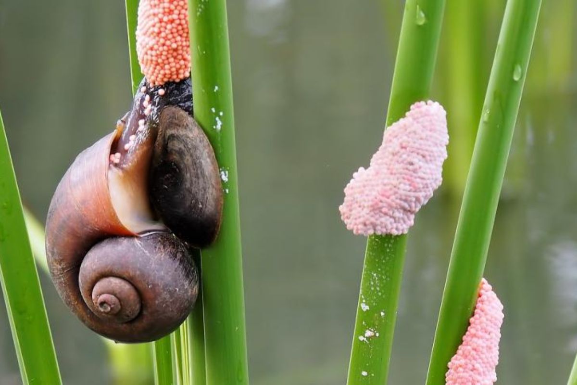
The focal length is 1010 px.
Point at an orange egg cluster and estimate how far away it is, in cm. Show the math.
Pixel: (398, 174)
Endpoints: (359, 233), (441, 106)
Size in pixels = √((441 − 359)² + (233 − 106)²) = 151 px
Real size ≈ 3.5 cm
Distance from the camera = focal length × real size ÷ size in pixels = 1010 × 3.5 ÷ 151 = 23.4 cm
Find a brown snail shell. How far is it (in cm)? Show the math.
Pixel: (129, 235)
Endpoints: (101, 333), (170, 107)
Size in pixels = √((170 − 101)² + (333 − 107)²) = 236 px
Real size ≈ 5.7 cm
Distance from the camera = focal length × real size ÷ size in pixels = 1010 × 5.7 ÷ 236 = 24.4 cm
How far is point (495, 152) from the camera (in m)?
0.237
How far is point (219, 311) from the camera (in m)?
0.242
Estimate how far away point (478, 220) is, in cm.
24.2
